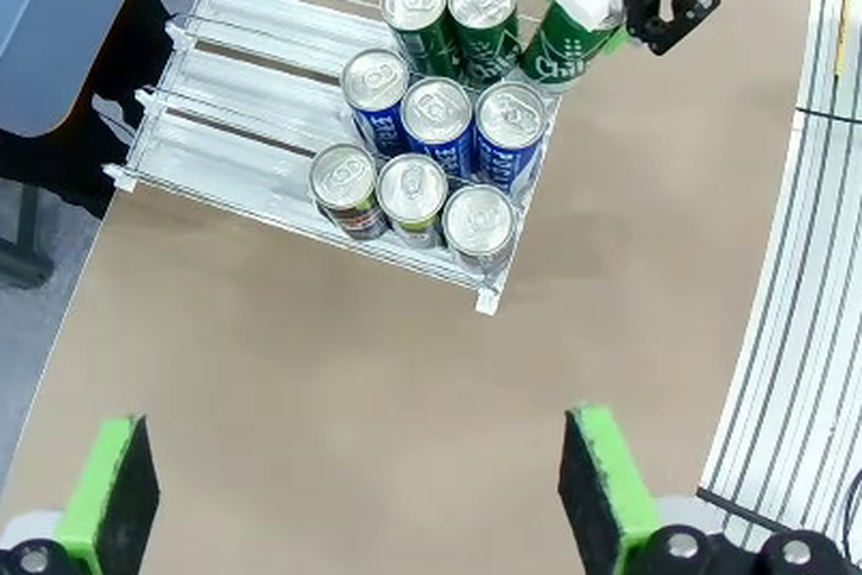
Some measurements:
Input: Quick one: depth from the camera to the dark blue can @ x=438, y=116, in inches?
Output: Around 21.6 in
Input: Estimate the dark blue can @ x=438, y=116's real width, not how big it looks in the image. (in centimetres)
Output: Around 4.9 cm
